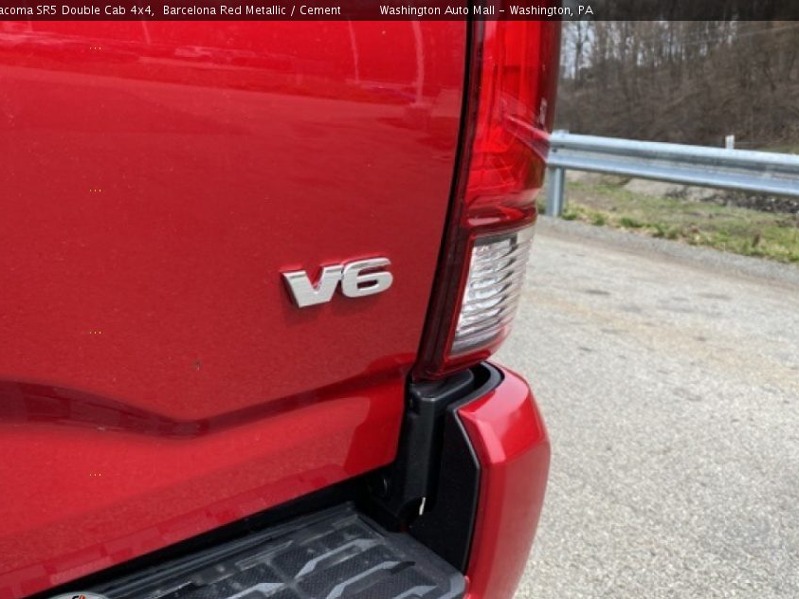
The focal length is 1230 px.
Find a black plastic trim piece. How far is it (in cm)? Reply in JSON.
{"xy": [435, 467], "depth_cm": 112.4}
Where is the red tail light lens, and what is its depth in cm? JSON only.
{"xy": [492, 191], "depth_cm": 104.8}
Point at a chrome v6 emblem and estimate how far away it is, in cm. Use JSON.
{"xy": [337, 275], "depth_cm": 99.6}
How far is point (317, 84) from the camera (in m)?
0.926
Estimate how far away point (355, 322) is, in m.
1.036
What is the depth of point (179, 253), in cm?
92.0
